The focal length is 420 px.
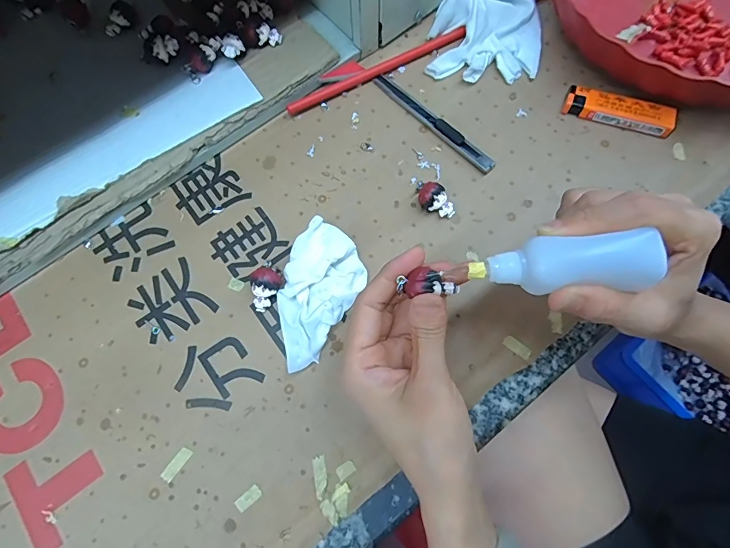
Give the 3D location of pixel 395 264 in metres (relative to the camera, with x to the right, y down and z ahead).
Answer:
(0.017, -0.005, 0.231)

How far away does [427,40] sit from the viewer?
36.0 cm

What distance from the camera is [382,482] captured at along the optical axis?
25.3 centimetres

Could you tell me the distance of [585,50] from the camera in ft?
1.089

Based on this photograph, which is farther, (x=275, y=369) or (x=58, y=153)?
(x=58, y=153)

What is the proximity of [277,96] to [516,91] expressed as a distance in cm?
19.4

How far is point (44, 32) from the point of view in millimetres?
350

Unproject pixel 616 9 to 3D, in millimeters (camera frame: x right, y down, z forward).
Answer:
(232, -244, 385)

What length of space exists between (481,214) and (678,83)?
162 mm

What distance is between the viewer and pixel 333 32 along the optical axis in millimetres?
355

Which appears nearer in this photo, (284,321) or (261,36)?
(284,321)

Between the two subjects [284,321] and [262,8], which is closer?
[284,321]

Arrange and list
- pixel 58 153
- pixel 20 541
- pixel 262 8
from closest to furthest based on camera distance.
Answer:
pixel 20 541 < pixel 58 153 < pixel 262 8

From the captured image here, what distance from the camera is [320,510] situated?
24.9cm

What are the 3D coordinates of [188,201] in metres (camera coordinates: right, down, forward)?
(-0.135, -0.056, 0.319)

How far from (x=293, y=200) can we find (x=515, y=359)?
0.195m

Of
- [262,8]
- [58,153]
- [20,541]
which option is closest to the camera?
[20,541]

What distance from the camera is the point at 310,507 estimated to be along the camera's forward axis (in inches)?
9.82

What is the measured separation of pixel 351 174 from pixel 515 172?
0.411ft

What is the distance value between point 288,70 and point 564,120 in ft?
0.734

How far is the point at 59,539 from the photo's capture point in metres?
0.246

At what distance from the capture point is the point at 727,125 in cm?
32.7

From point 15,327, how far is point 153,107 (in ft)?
0.614
